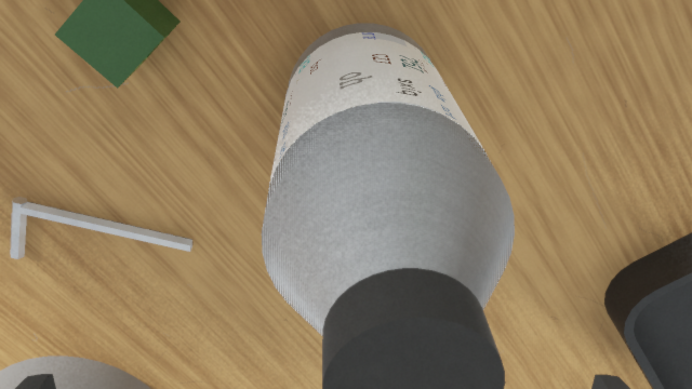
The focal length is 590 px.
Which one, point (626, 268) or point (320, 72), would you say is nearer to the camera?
point (320, 72)

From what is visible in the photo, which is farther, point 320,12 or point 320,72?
point 320,12

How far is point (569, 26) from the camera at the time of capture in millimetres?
213

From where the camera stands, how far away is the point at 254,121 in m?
0.226

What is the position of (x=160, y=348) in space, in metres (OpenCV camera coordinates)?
(-0.087, 0.073, 0.278)

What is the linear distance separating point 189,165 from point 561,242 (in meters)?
0.161

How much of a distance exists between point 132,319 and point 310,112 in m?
0.171

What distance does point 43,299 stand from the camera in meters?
0.262

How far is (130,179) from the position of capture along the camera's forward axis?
0.236 meters

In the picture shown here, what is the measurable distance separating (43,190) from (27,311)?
65 millimetres

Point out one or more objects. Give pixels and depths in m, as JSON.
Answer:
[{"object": "cube", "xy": [117, 34], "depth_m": 0.185}, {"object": "hex key", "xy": [82, 222], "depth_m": 0.238}, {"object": "bottle", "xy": [386, 217], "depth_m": 0.110}]

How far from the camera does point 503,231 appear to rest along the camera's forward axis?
126 mm

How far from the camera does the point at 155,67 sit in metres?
0.215

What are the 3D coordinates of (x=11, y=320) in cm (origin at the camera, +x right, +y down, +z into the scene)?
(-15.2, 5.7, 26.7)

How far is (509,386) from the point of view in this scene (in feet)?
0.972

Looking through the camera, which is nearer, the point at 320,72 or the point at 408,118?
the point at 408,118

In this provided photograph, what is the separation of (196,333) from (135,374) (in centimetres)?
4.1

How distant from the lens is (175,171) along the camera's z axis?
23.5 centimetres
